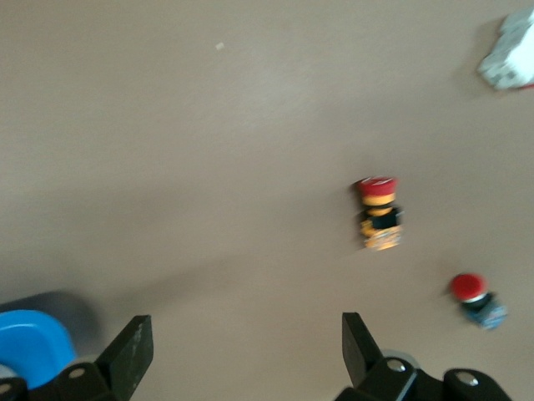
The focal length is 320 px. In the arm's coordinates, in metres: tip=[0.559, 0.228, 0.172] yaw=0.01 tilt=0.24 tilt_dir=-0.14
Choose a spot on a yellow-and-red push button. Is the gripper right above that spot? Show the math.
Yellow-and-red push button: at (379, 213)
Going straight down, the gripper lands at: (215, 235)
Offset right in the image ≈ 0.175 m
Offset up in the image ≈ 0.017 m
Image right, in the arm's axes = (cos(yaw), sin(yaw)) = (cos(0.01), sin(0.01)) = (1.000, 0.010)
Image up, in the arm's axes = (-sin(yaw), cos(yaw)) = (-0.010, 1.000)
Move = offset right × image right + offset up × image up = 0.175 × (1.000, 0.010) + 0.017 × (-0.010, 1.000) = (0.175, 0.019) m
Target = tip + move = (0.559, 0.228) + (0.175, 0.019) = (0.734, 0.247) m
Distance to move = √(0.175² + 0.019²) = 0.176 m
Lined up (within 0.02 m)? 0.176 ≥ 0.02, so no
